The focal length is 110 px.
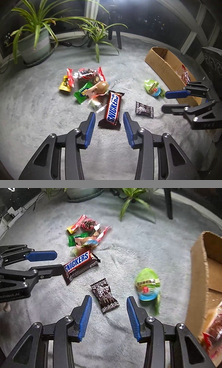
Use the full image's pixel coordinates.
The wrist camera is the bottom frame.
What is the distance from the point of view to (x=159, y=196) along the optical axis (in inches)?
10.59

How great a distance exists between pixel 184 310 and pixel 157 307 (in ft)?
0.189

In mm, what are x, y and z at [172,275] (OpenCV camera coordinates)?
(111, -3, 169)

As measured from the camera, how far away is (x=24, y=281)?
9.9 centimetres

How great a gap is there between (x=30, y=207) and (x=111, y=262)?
0.728 metres

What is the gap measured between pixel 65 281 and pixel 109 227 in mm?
156

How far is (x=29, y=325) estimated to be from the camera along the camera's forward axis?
0.166 meters

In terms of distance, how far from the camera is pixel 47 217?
308 mm

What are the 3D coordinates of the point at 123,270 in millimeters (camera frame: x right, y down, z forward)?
(21, -12, 186)

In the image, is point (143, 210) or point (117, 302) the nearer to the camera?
point (117, 302)

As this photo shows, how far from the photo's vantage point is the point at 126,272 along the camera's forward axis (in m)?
0.184

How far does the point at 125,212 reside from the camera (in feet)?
0.809

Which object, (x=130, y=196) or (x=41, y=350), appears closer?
(x=41, y=350)

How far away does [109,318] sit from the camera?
15.8cm

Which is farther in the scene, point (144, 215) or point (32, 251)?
point (144, 215)

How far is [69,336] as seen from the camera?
6.5 cm

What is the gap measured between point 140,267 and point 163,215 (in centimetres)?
18.0
